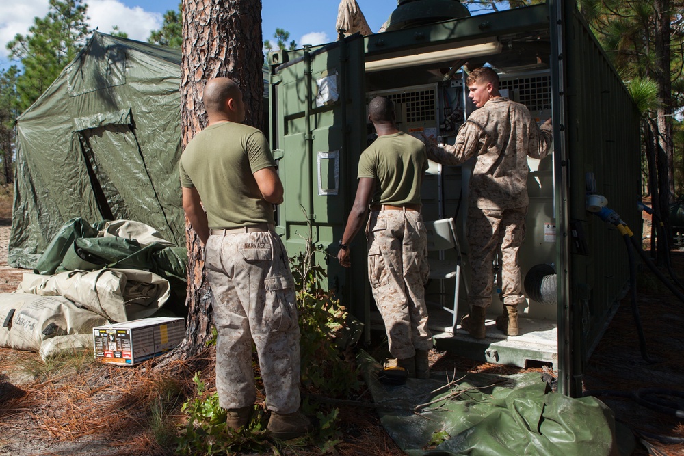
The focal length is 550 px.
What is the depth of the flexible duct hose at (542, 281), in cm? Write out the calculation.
Edges: (540, 263), (540, 303)
True span ≈ 29.8 cm
Span in the image = 303 − 263 = 40 px
Distance from the camera = focal length × true span ÷ span in the image = 550 × 29.8 ÷ 40 = 409.8 cm
